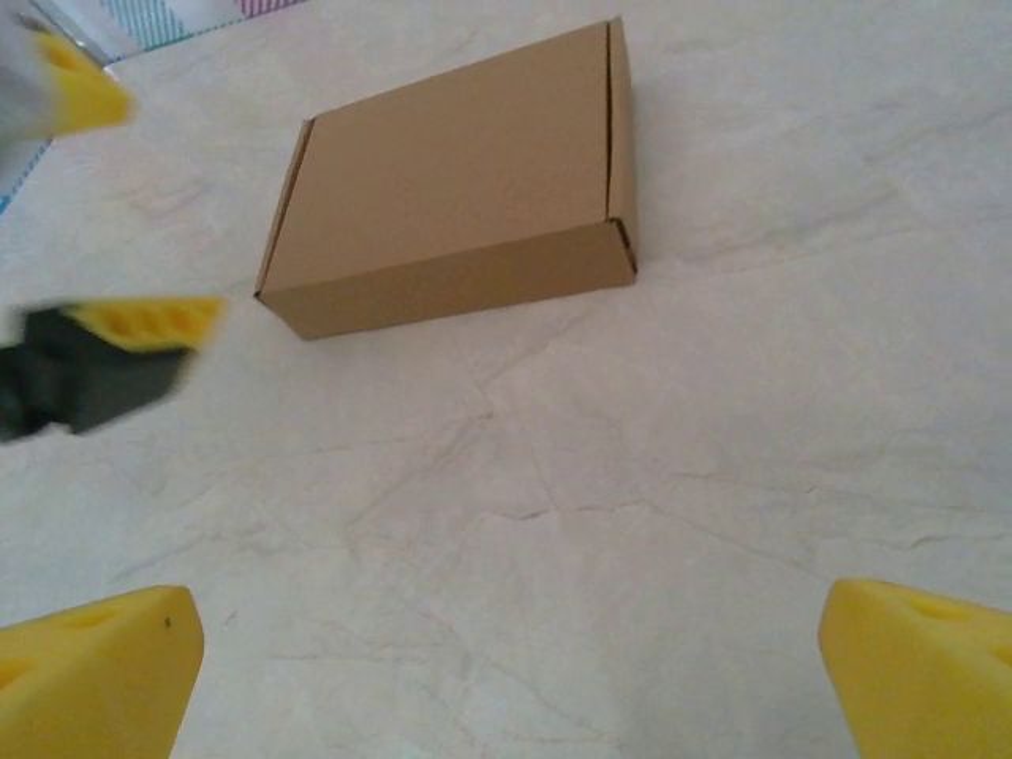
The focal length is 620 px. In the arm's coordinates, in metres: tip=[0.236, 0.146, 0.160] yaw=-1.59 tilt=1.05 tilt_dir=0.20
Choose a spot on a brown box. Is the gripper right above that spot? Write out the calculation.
Brown box: at (472, 188)
Spot straight below the gripper: (665, 698)
Gap right in the image ≈ -0.055 m
Gap up in the image ≈ 0.222 m
Image right, in the arm's axes = (cos(yaw), sin(yaw)) = (cos(-1.59), sin(-1.59)) = (-0.019, -1.000)
Image up, in the arm's axes = (-sin(yaw), cos(yaw)) = (1.000, -0.019)
Move = gap right × image right + gap up × image up = -0.055 × (-0.019, -1.000) + 0.222 × (1.000, -0.019) = (0.223, 0.051) m
Goal = tip + move = (0.236, 0.146) + (0.223, 0.051) = (0.459, 0.197) m
Length of the move = √(0.223² + 0.051²) = 0.229 m
Lined up (within 0.02 m)? 0.229 ≥ 0.02, so no
